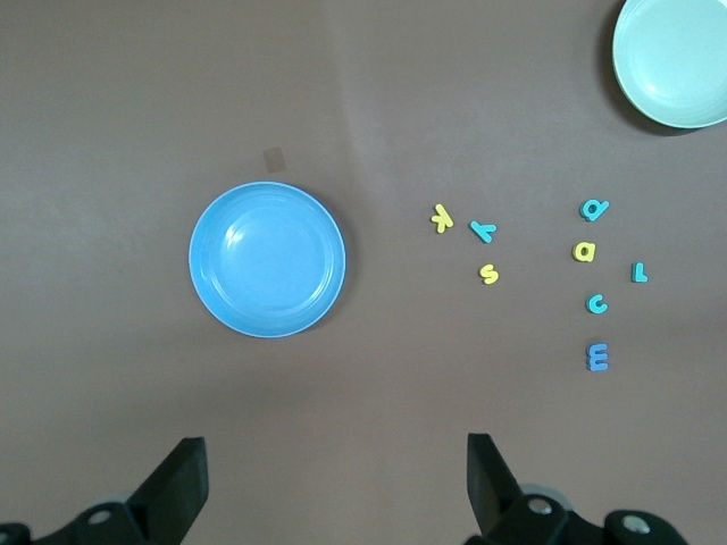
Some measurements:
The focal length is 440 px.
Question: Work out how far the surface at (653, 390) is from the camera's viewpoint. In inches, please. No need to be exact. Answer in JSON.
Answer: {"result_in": 24}

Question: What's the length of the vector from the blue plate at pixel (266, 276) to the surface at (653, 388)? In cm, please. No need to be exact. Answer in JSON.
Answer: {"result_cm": 55}

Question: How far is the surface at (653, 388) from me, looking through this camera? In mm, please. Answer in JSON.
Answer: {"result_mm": 599}

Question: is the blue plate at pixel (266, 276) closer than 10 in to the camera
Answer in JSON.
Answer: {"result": false}

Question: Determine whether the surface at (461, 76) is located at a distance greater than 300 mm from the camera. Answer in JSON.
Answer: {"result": true}

